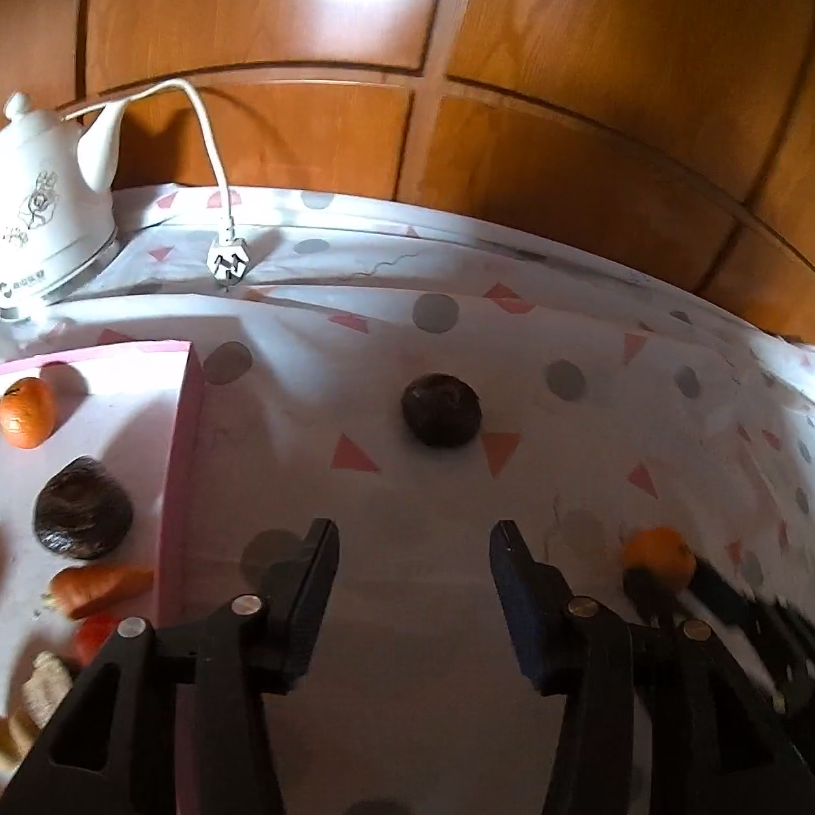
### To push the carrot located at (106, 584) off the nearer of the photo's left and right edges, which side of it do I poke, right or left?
right

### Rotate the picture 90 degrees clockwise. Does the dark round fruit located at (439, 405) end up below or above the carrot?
below

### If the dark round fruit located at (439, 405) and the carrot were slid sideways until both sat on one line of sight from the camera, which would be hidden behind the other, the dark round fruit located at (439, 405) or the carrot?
the dark round fruit

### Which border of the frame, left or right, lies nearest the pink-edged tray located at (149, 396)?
left

